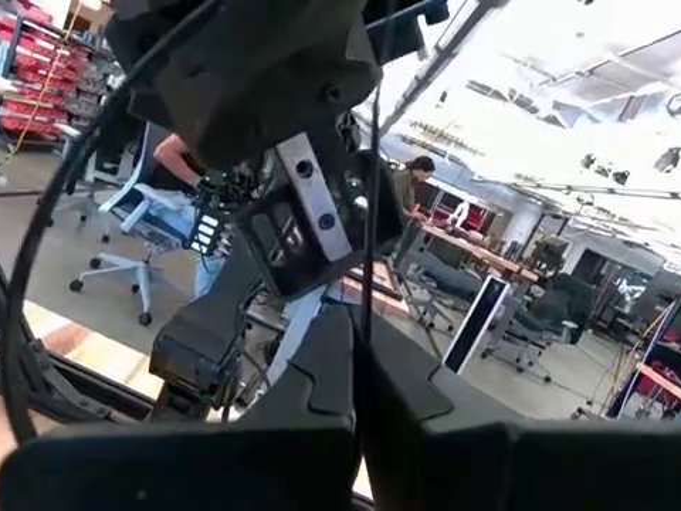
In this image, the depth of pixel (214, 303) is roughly 455 millimetres.
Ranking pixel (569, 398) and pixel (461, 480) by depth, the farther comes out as pixel (569, 398).
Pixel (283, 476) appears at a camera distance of 35 millimetres.
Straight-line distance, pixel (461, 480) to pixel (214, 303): 429 millimetres.
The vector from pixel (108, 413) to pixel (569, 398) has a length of 4356 millimetres.
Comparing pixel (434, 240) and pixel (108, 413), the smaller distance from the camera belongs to pixel (108, 413).
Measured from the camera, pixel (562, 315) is 4467 millimetres away.
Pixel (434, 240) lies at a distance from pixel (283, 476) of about 4212 millimetres.
